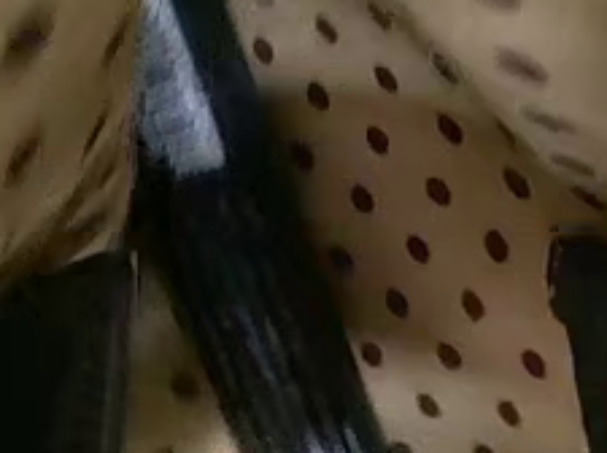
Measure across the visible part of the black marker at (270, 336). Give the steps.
True size ≈ 1.7 cm
Opposite edges: (200, 363), (339, 311)
Apparent size = √((339 − 200)² + (363 − 311)²) = 148 px
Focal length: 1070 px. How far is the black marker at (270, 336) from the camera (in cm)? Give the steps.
Distance = focal length × true size ÷ apparent size = 1070 × 1.7 ÷ 148 = 12.3 cm
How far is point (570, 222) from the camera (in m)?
0.107
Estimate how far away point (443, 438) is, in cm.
12.7
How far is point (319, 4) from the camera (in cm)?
10.4
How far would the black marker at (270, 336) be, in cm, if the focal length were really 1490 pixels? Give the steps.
Distance = focal length × true size ÷ apparent size = 1490 × 1.7 ÷ 148 = 17.1 cm
